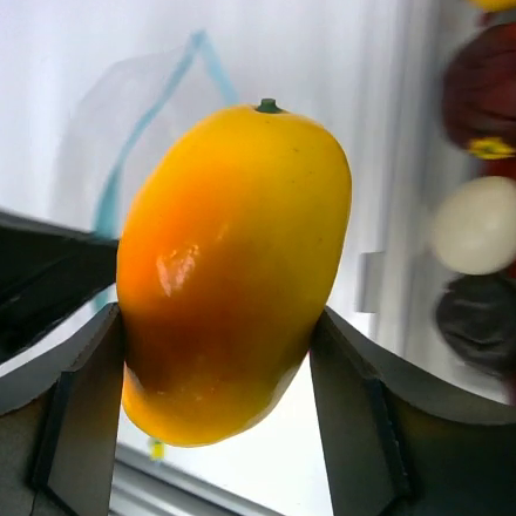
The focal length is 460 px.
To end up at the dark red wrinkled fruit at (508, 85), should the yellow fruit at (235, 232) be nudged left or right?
Right
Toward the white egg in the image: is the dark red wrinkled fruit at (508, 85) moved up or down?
Down
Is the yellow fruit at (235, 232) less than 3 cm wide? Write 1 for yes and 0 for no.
0
